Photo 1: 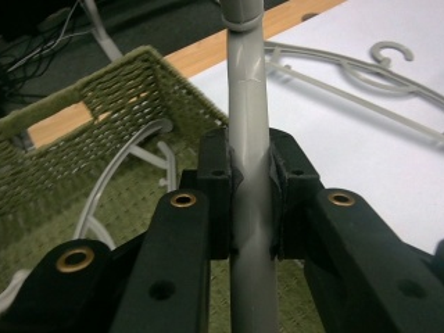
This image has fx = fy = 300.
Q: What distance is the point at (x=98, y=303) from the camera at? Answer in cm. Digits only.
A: 5.8
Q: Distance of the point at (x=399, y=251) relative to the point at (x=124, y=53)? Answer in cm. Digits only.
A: 180.3
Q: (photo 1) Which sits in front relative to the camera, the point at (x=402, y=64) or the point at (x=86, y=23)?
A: point at (x=402, y=64)
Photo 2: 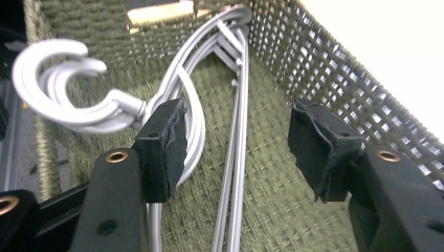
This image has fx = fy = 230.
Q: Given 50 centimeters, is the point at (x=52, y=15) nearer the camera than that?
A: Yes
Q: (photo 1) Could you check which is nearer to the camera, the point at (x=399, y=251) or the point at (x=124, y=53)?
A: point at (x=399, y=251)
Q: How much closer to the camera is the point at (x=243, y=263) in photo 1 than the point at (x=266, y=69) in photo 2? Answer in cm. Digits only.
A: 24.3
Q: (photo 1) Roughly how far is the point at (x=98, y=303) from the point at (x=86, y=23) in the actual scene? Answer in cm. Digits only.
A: 213.0
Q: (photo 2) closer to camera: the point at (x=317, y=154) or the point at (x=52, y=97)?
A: point at (x=317, y=154)
